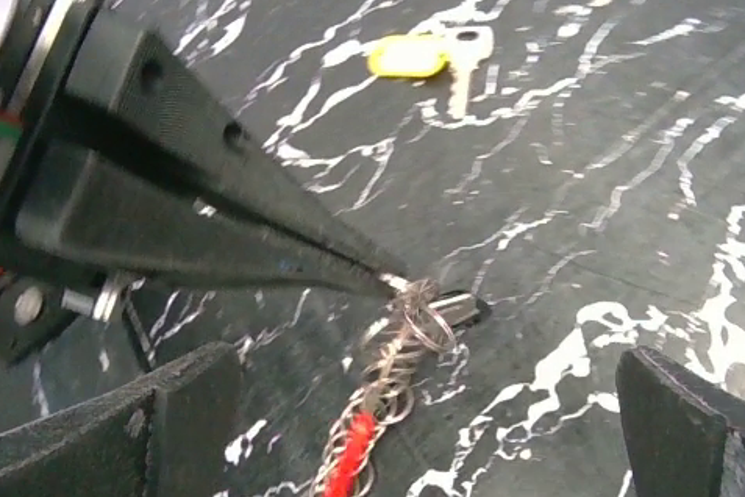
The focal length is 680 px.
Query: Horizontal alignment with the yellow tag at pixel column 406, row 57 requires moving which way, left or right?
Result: left
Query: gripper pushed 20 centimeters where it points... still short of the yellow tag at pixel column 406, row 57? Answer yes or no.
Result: Yes.
